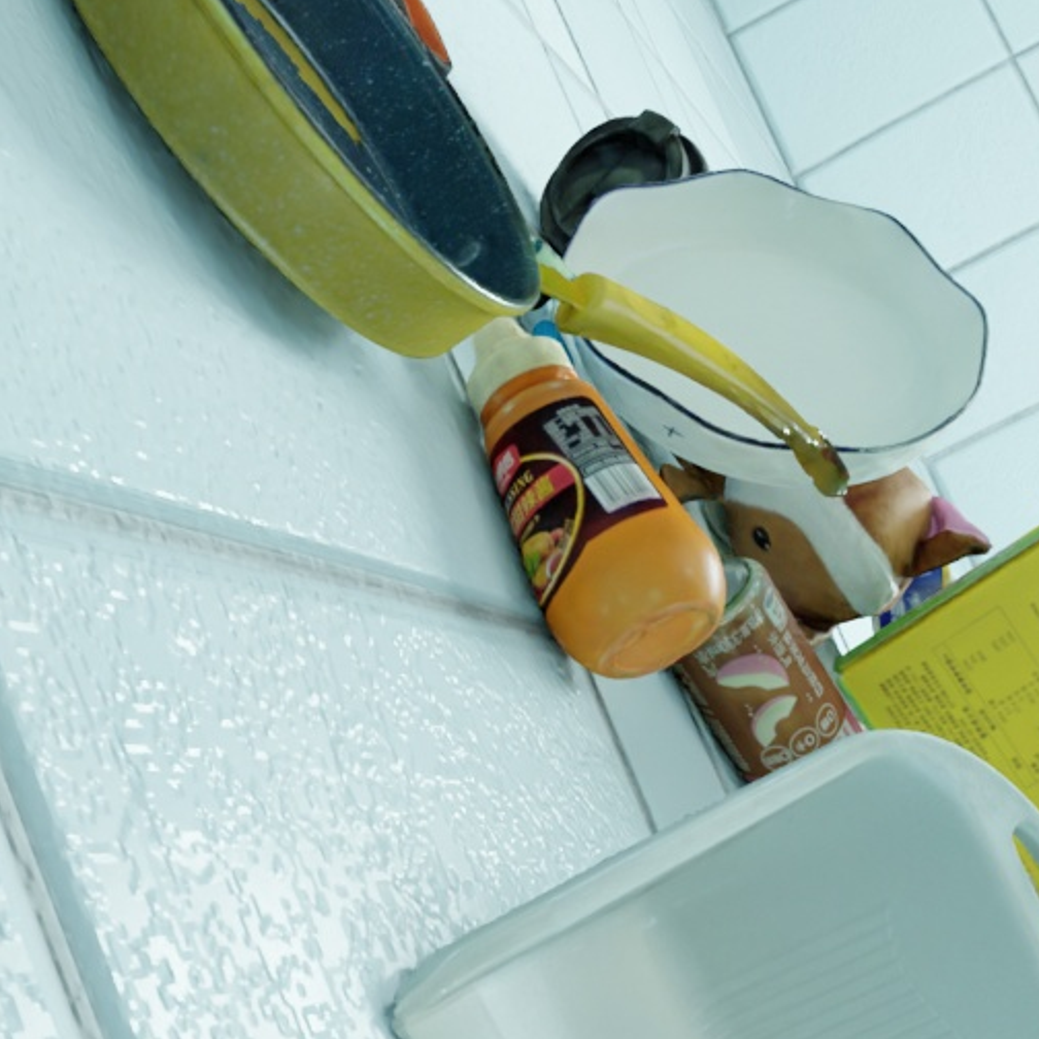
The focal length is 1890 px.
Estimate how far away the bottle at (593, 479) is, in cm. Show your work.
Endpoints: (472, 340), (707, 641)
Real span ≈ 14.1 cm
Span in the image = √((707 − 472)² + (641 − 340)²) = 382 px
Depth = focal length × real span ÷ span in the image = 1890 × 14.1 ÷ 382 = 69.8 cm
